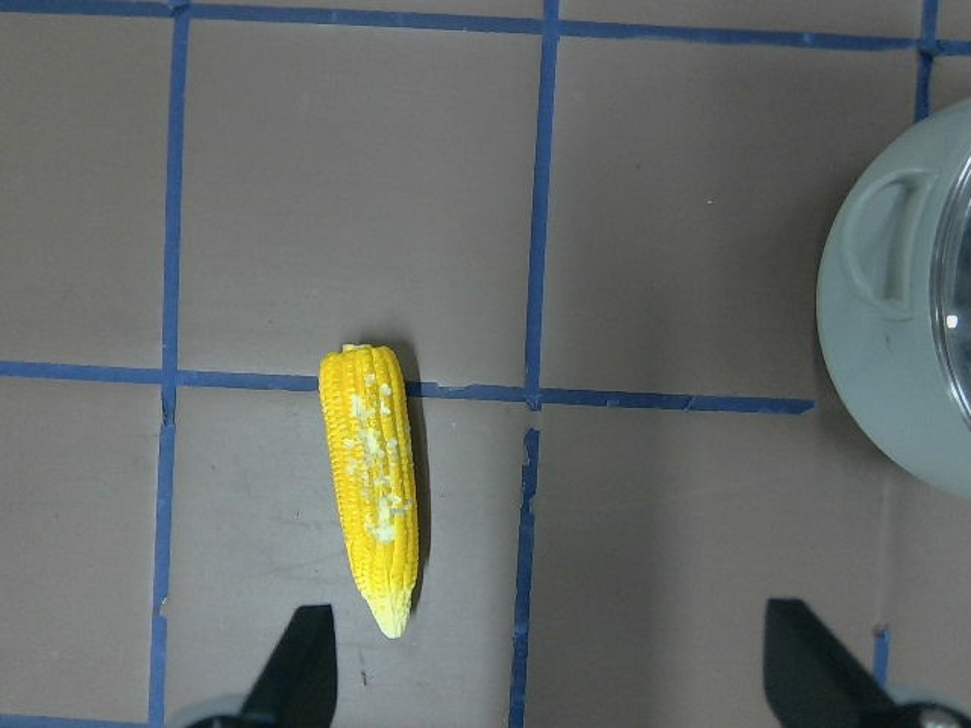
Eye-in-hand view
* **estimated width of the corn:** 47 millimetres
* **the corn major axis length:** 185 millimetres
